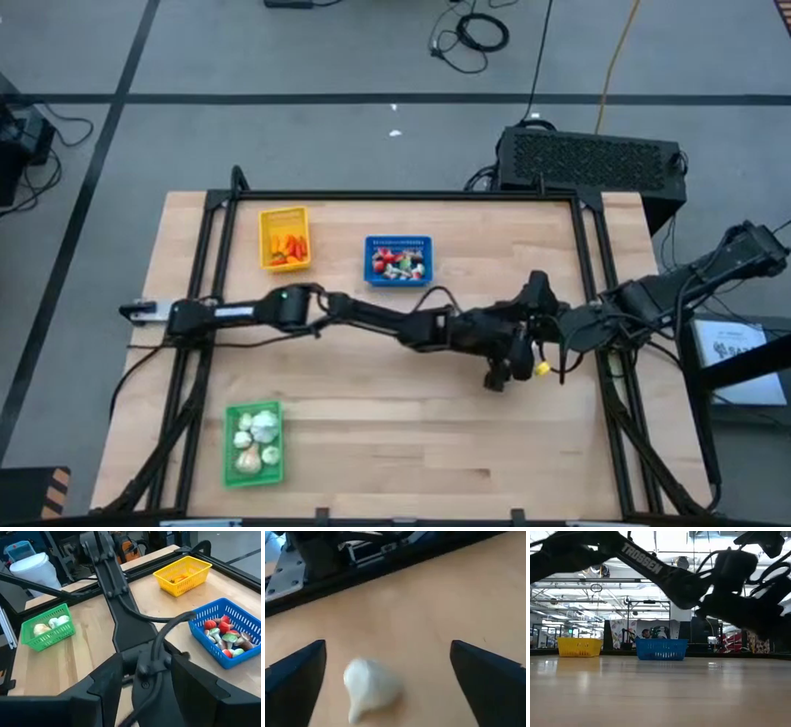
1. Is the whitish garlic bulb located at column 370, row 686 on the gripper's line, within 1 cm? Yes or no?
No.
